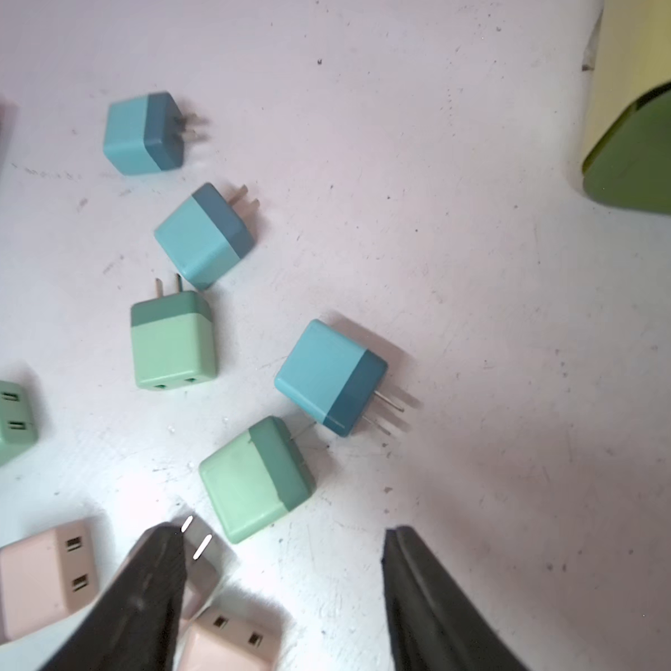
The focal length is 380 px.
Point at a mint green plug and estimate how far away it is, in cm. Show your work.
Pixel: (258, 478)
Edge pixels: (212, 503), (300, 452)
Size in the image = sqrt((300 - 212)^2 + (503 - 452)^2) = 102 px
Real size ≈ 4.7 cm
Distance from the camera = focal length * real size / size in the image = 380 * 4.7 / 102 = 17.5 cm
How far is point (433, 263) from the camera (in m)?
0.215
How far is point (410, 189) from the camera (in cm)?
22.9
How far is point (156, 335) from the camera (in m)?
0.203
